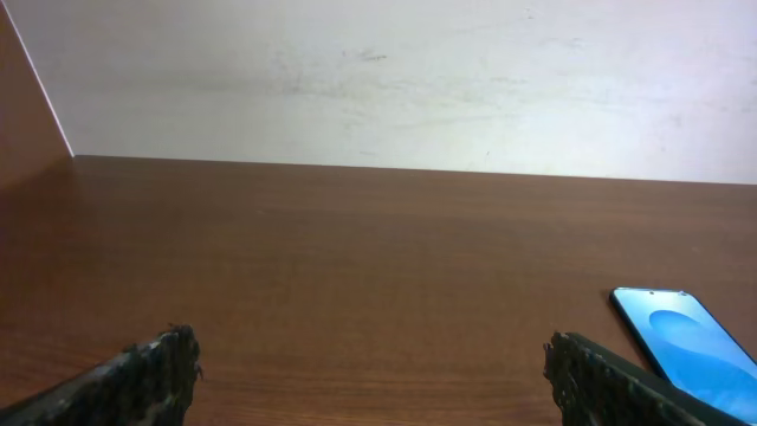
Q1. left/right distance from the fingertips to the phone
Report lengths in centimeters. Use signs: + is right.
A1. +25.4

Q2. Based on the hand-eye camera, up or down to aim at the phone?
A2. down

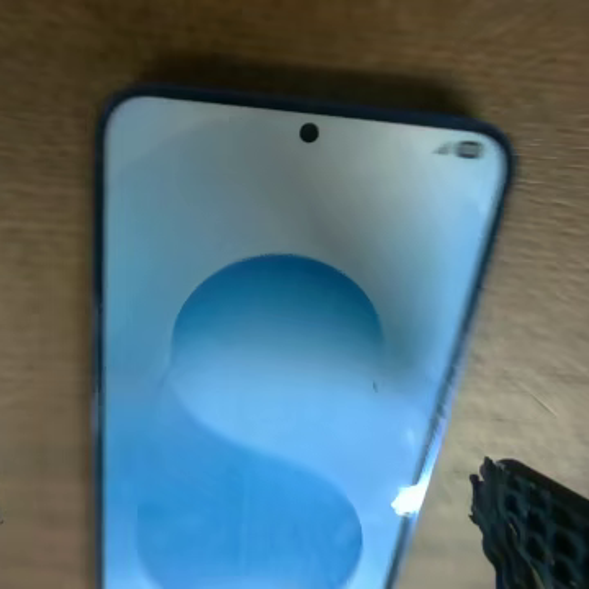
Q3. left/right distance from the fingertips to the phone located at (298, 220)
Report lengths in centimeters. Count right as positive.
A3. +1.1

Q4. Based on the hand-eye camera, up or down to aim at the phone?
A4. up

